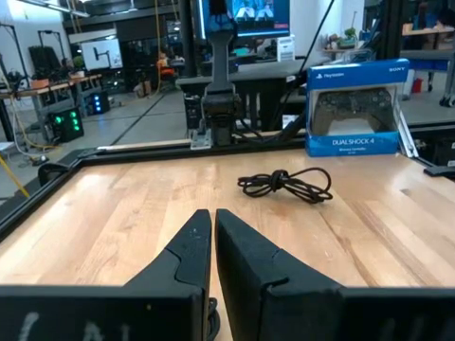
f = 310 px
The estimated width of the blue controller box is 6.9 inches.
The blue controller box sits 23.9 inches from the camera.
